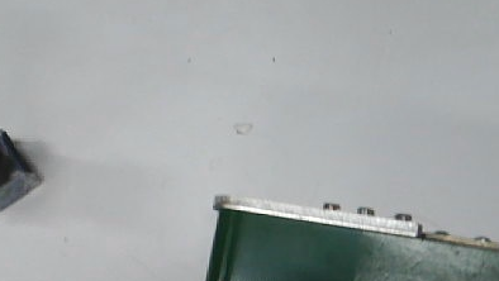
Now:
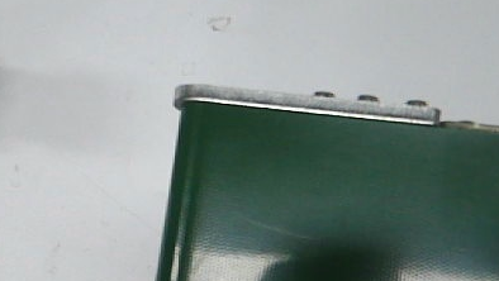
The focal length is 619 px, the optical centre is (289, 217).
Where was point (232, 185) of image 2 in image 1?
[257, 275]
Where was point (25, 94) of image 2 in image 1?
[76, 178]
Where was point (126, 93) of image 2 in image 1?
[161, 181]
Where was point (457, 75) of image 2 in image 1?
[435, 180]
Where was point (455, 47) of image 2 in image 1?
[434, 157]
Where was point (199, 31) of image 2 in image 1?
[225, 132]
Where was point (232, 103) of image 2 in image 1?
[262, 212]
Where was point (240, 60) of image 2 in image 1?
[257, 158]
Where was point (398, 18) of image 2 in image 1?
[388, 131]
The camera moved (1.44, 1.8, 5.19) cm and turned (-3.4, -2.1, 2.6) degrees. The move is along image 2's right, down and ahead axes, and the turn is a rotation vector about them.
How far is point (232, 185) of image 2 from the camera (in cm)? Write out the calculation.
Match in image 1: (257, 275)
Lens distortion: small
With the camera's turn undone = (257, 275) rotated by (3.4, 2.1, -2.6) degrees = (282, 239)
Shift in y = 239 − 185 = 54 px
Pixels from centre = 239 − 217 = 22 px
Depth = (focal length × move down − pixels from centre × move ahead) ÷ shift = (619 × 1.8 − 22 × 5.19) ÷ 54 = (1114.2 − 114.18) ÷ 54 = 1000.02 ÷ 54 = 18.5 cm
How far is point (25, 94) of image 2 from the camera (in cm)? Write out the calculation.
Match in image 1: (76, 178)
Lens distortion: small
With the camera's turn undone = (76, 178) rotated by (3.4, 2.1, -2.6) degrees = (98, 151)
Shift in x = 98 − 25 = 73 px
Pixels from centre = 98 − 289 = -191 px
Depth = (focal length × move right − pixels from centre × move ahead) ÷ shift = (619 × 1.44 − (-191) × 5.19) ÷ 73 = (891.36 − (-991.29)) ÷ 73 = 1882.65 ÷ 73 = 25.8 cm
